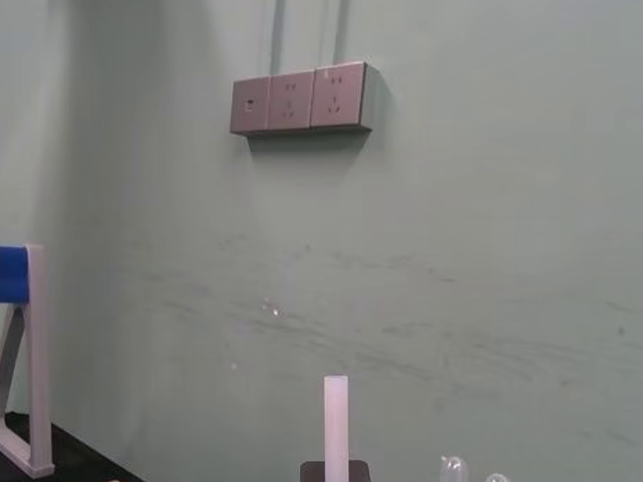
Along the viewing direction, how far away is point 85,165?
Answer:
about 1.276 m
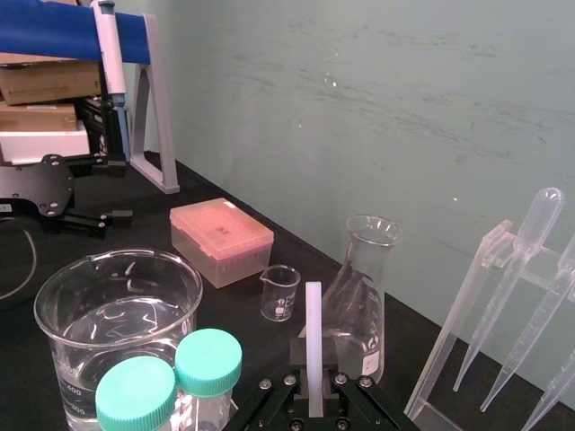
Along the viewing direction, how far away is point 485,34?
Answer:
about 0.530 m
